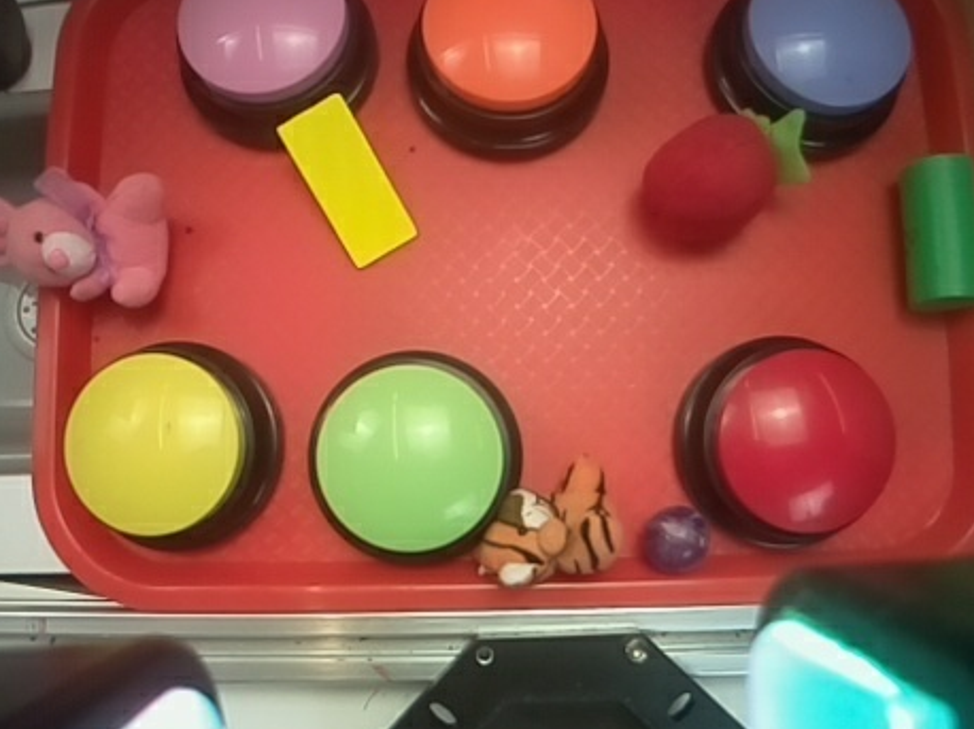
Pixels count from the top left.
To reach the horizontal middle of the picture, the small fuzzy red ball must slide left.
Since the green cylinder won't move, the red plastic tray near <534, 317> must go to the right in the image to meet it.
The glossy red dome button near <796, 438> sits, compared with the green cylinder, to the left in the photo.
